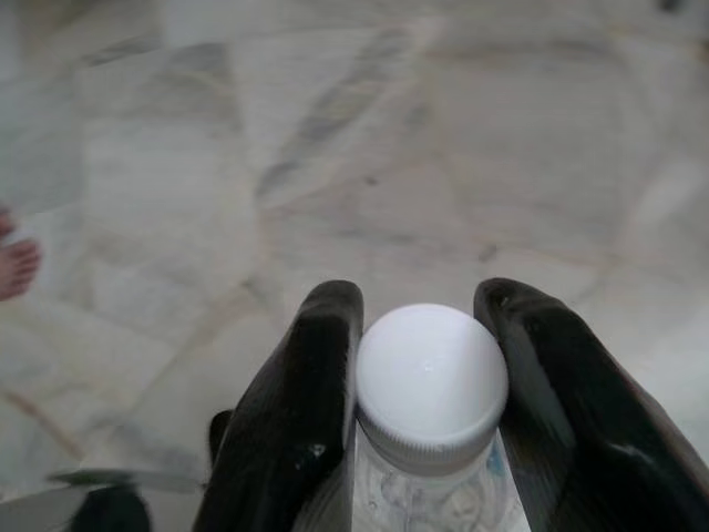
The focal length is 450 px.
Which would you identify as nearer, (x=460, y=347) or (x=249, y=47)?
(x=460, y=347)

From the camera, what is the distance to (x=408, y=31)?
0.849 m

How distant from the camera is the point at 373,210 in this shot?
2.602 feet

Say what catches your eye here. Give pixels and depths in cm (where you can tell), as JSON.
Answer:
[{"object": "white screw cap", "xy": [431, 384], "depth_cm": 7.4}, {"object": "clear plastic bottle", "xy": [427, 488]}]

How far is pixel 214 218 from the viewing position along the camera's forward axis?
81.7 cm

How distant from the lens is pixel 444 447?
6.9 centimetres

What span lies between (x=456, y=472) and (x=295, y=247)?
2.379 feet

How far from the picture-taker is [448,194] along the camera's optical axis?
0.798 m

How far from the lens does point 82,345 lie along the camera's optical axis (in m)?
0.811

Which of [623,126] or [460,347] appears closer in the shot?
[460,347]

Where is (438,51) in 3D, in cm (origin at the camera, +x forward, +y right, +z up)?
(83.9, 15.9, 39.0)

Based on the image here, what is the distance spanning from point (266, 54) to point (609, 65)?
2.116 ft

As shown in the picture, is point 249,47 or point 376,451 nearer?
point 376,451

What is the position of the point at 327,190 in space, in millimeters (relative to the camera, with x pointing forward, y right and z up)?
(803, -47, 124)

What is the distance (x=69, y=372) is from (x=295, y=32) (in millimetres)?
761

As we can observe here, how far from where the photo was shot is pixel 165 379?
2.506ft

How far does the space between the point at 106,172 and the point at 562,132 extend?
2.833 ft

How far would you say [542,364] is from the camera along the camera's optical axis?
64 millimetres
